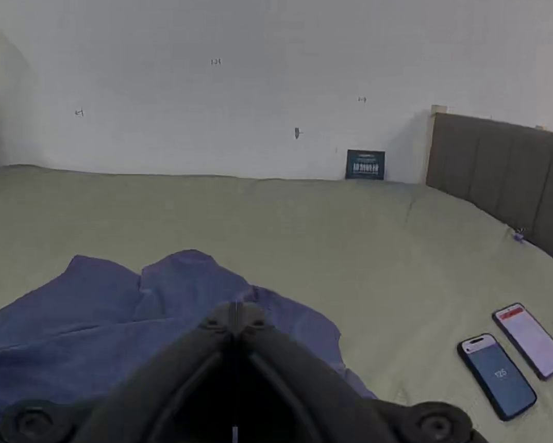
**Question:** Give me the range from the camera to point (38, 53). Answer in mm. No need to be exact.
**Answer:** Around 902 mm

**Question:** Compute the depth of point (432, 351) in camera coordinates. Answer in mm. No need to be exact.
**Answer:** Around 366 mm

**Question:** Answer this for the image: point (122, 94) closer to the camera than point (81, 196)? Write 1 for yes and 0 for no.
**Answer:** 0

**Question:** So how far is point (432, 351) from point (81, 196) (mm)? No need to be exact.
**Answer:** Around 990 mm

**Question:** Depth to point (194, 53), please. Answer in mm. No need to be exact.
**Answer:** Around 997 mm

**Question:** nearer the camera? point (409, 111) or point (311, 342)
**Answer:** Point (311, 342)

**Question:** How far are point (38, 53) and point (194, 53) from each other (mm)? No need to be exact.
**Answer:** Around 812 mm

